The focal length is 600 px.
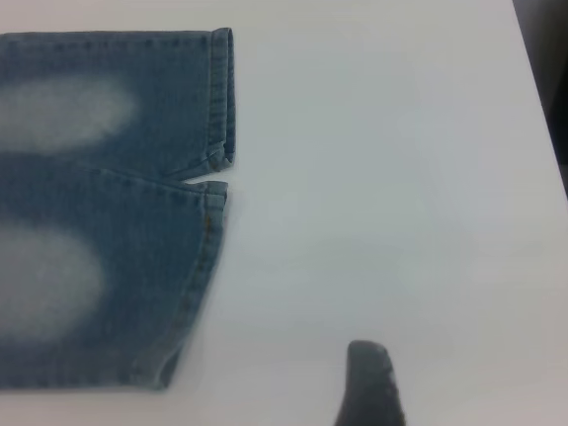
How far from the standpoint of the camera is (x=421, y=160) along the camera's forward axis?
1.628 ft

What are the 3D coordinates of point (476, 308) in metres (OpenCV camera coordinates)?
(0.135, 0.067, 0.422)

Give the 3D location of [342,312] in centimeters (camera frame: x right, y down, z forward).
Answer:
(4.2, 7.2, 42.9)

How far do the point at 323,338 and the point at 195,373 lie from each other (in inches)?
3.63

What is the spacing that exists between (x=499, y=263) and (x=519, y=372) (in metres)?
0.08

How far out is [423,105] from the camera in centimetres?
52.9

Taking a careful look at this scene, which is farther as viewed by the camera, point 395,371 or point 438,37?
point 438,37

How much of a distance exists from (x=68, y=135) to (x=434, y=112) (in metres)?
0.33

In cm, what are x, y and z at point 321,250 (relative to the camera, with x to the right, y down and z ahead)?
(2.9, 2.9, 45.8)

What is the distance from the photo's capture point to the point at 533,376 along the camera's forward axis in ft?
1.29

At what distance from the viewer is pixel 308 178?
49.5cm

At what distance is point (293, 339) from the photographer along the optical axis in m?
0.42

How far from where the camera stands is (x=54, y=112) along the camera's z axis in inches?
22.33

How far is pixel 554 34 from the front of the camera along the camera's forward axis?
1068 mm

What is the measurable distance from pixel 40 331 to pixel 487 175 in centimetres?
36.2

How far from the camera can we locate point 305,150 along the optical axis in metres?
0.51

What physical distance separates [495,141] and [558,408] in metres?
0.22

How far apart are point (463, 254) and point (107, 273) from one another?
27.1cm

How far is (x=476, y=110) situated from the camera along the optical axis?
0.52 metres

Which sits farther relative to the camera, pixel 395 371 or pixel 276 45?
pixel 276 45
